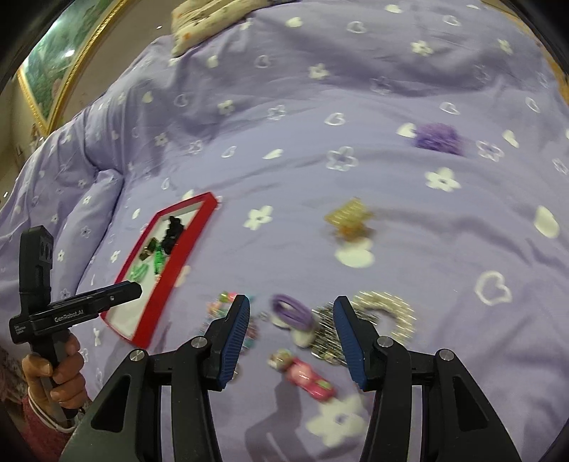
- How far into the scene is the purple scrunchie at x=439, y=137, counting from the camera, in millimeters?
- 219 millimeters
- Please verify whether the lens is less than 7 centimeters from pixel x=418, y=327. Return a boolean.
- False
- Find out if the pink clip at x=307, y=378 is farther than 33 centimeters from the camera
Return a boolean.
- False
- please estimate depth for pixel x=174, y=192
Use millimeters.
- 517 millimeters
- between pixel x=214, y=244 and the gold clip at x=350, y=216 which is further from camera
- Pixel x=214, y=244
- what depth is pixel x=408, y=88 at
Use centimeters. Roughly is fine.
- 31 centimeters
